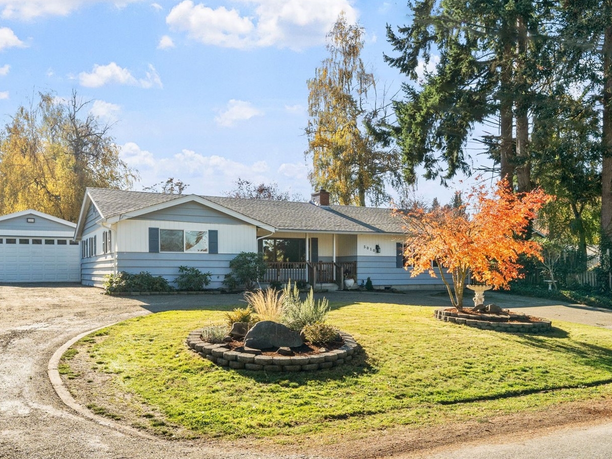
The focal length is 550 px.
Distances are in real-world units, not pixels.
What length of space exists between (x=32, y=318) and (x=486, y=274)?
10.3 meters

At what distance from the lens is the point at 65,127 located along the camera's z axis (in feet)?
118

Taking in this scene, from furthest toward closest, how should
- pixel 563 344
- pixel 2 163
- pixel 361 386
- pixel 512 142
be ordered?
pixel 2 163, pixel 512 142, pixel 563 344, pixel 361 386

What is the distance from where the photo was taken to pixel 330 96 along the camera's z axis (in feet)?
113

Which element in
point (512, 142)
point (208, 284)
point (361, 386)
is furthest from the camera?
point (512, 142)

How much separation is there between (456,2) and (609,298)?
13369mm

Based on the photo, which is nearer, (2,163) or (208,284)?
(208,284)

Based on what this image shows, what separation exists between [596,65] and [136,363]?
1970cm

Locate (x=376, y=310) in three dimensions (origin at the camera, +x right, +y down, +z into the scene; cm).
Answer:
(192, 220, 1468)

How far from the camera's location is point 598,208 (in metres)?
25.6

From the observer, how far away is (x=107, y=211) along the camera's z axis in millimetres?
19824

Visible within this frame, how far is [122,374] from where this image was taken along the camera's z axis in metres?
7.77

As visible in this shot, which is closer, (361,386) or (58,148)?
(361,386)

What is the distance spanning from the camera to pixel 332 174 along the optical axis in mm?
33913

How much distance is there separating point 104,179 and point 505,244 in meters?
28.7

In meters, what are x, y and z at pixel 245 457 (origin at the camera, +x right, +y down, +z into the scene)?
(-0.58, 2.20, 5.28)

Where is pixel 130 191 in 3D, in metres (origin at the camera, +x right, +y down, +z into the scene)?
(-7.22, -1.57, 22.83)

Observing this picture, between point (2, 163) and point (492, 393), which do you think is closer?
point (492, 393)

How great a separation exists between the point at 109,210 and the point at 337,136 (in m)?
17.2

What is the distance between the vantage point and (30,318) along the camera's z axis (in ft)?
40.6

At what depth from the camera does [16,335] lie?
10362 millimetres

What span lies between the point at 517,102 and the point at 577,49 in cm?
290

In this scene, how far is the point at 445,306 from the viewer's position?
17.7 meters
